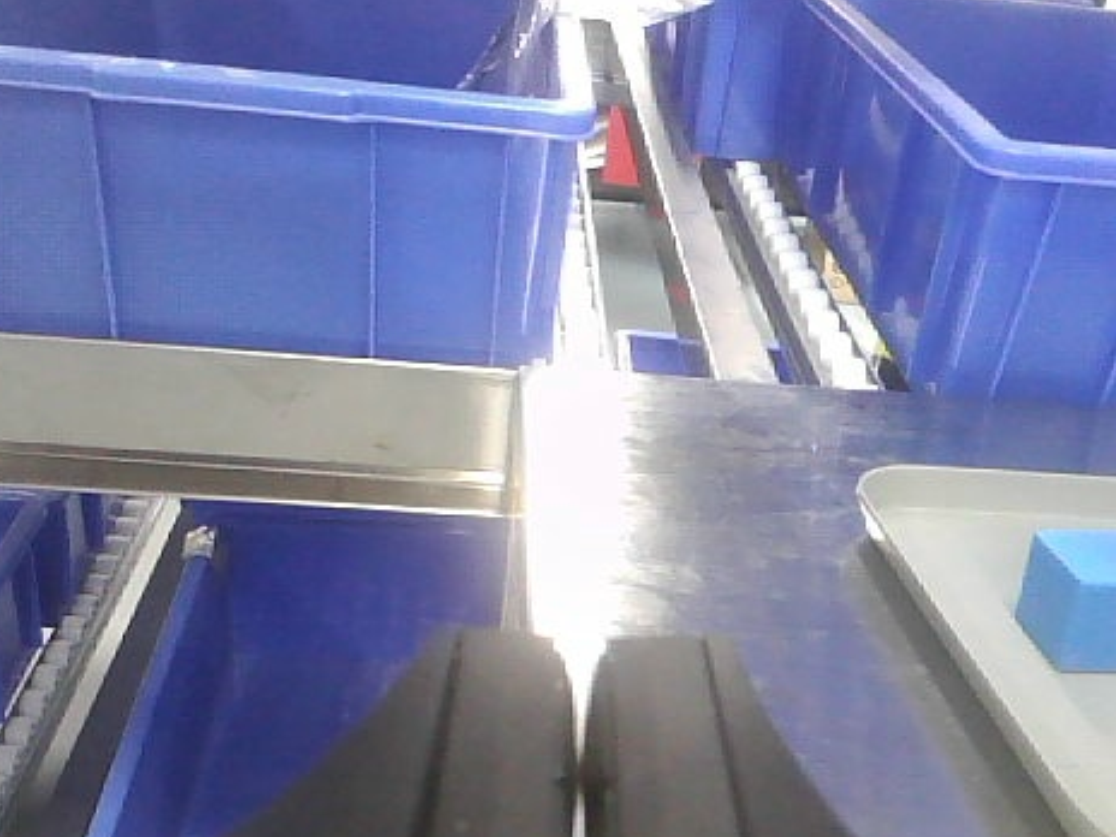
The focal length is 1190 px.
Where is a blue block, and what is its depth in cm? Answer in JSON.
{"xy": [1100, 595], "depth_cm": 38.0}
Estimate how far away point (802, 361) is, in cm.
76.5
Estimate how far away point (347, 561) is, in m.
1.176
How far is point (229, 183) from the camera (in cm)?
57.8
